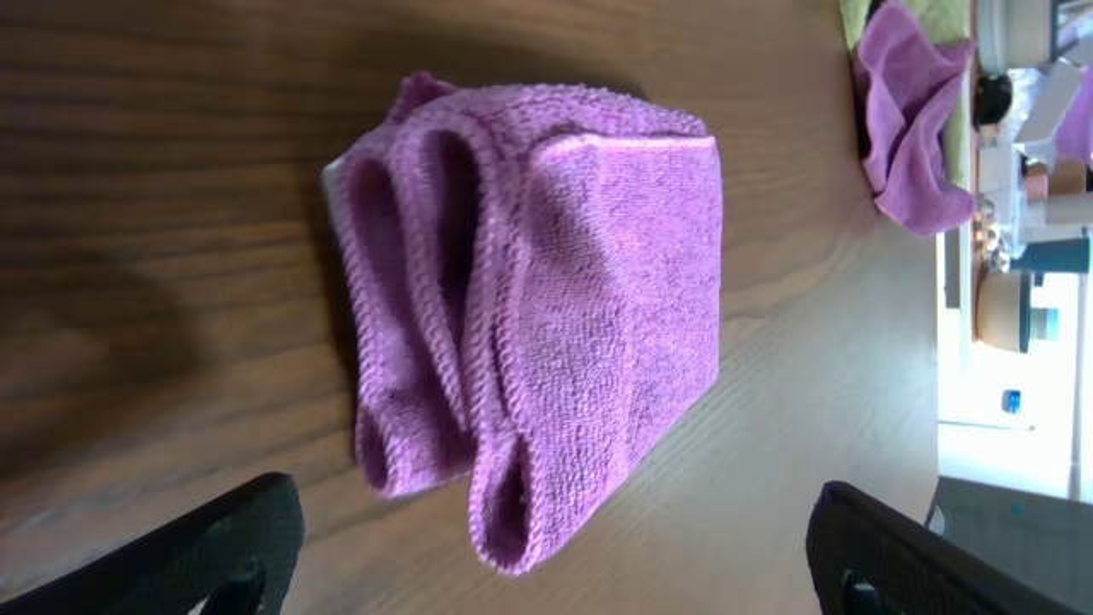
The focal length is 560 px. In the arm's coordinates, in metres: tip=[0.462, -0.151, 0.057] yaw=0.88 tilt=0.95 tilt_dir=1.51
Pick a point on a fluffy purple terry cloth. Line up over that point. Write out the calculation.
Fluffy purple terry cloth: pixel (525, 195)
Spot straight below the gripper: (382, 457)
Gap right in the picture ≈ 0.009 m
Gap up in the picture ≈ 0.058 m
Picture right, in the arm's axes = (cos(yaw), sin(yaw)) = (cos(0.88), sin(0.88)) = (0.637, 0.771)
Picture up, in the arm's axes = (-sin(yaw), cos(yaw)) = (-0.771, 0.637)
Move = gap right × picture right + gap up × picture up = 0.009 × (0.637, 0.771) + 0.058 × (-0.771, 0.637) = (-0.039, 0.044) m
Goal = tip + move = (0.462, -0.151) + (-0.039, 0.044) = (0.423, -0.107) m
Distance to move = √((-0.039)² + 0.044²) = 0.059 m
Lined up before the move (within 0.02 m)? 0.059 ≥ 0.02, so no
